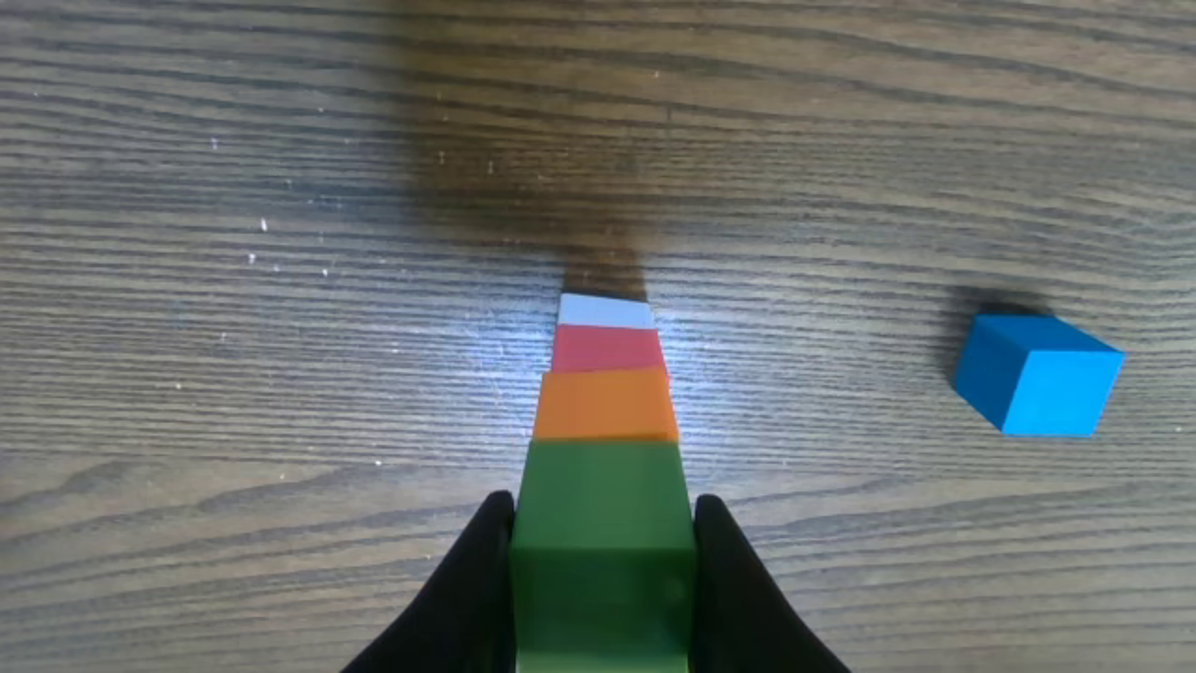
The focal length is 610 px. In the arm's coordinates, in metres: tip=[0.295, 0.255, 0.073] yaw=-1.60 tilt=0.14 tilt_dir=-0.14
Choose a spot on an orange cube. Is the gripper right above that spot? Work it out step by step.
Orange cube: at (600, 404)
Spot straight below the gripper: (597, 531)
Error right in the picture ≈ 0.001 m
Error up in the picture ≈ 0.013 m
Picture right, in the arm's axes = (cos(yaw), sin(yaw)) = (cos(-1.60), sin(-1.60)) = (-0.029, -1.000)
Picture up, in the arm's axes = (-sin(yaw), cos(yaw)) = (1.000, -0.029)
Move = error right * picture right + error up * picture up = 0.001 * (-0.029, -1.000) + 0.013 * (1.000, -0.029) = (0.013, -0.001) m
Goal = tip + move = (0.295, 0.255) + (0.013, -0.001) = (0.308, 0.254) m
Distance to move = sqrt(0.013^2 + (-0.001)^2) = 0.013 m
Lined up (within 0.02 m)? 0.013 < 0.02, so yes
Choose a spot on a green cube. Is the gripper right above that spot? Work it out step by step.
Green cube: at (604, 558)
Spot straight below the gripper: (597, 531)
Error right in the picture ≈ 0.001 m
Error up in the picture ≈ 0.008 m, after correcting for the viewing angle (in raw pixels, the point is below the landing spot)
Picture right, in the arm's axes = (cos(yaw), sin(yaw)) = (cos(-1.60), sin(-1.60)) = (-0.029, -1.000)
Picture up, in the arm's axes = (-sin(yaw), cos(yaw)) = (1.000, -0.029)
Move = error right * picture right + error up * picture up = 0.001 * (-0.029, -1.000) + 0.008 * (1.000, -0.029) = (0.008, -0.001) m
Goal = tip + move = (0.295, 0.255) + (0.008, -0.001) = (0.303, 0.254) m
Distance to move = sqrt(0.008^2 + (-0.001)^2) = 0.008 m
Lined up (within 0.02 m)? 0.008 < 0.02, so yes
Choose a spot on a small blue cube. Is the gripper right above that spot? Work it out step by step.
Small blue cube: at (1036, 374)
Spot straight below the gripper: (597, 531)
Error right in the picture ≈ 0.116 m
Error up in the picture ≈ 0.001 m
Picture right, in the arm's axes = (cos(yaw), sin(yaw)) = (cos(-1.60), sin(-1.60)) = (-0.029, -1.000)
Picture up, in the arm's axes = (-sin(yaw), cos(yaw)) = (1.000, -0.029)
Move = error right * picture right + error up * picture up = 0.116 * (-0.029, -1.000) + 0.001 * (1.000, -0.029) = (-0.002, -0.116) m
Goal = tip + move = (0.295, 0.255) + (-0.002, -0.116) = (0.293, 0.139) m
Distance to move = sqrt((-0.002)^2 + (-0.116)^2) = 0.116 m
Lined up (within 0.02 m)? 0.116 >= 0.02, so no
